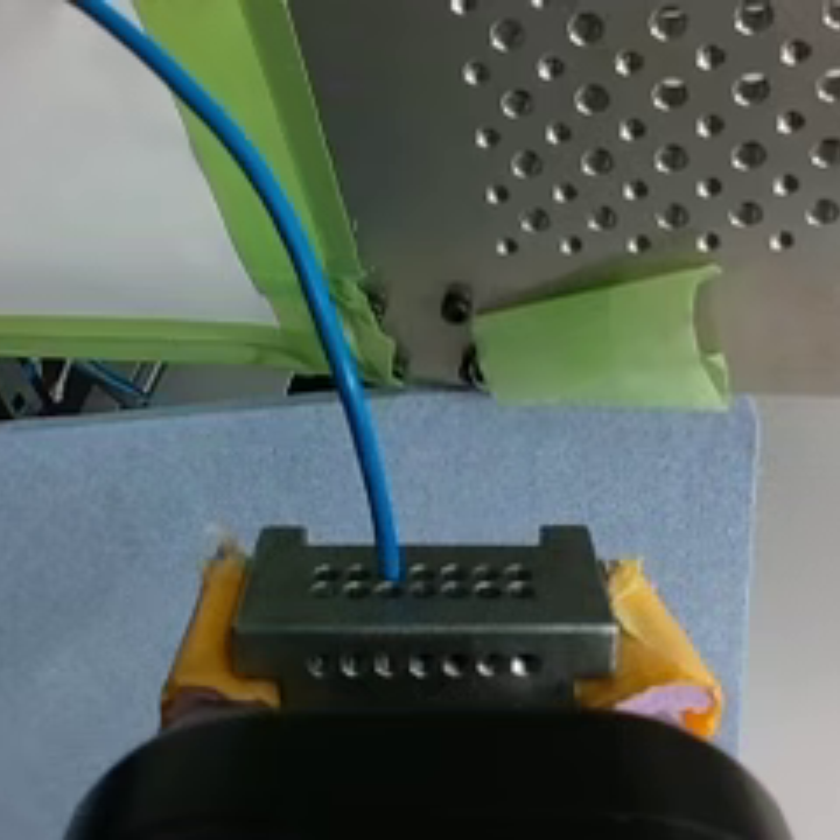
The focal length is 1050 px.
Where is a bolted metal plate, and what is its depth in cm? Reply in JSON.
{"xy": [477, 635], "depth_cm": 10.8}
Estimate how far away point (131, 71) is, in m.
0.31
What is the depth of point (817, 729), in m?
0.72
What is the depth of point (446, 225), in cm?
32.9
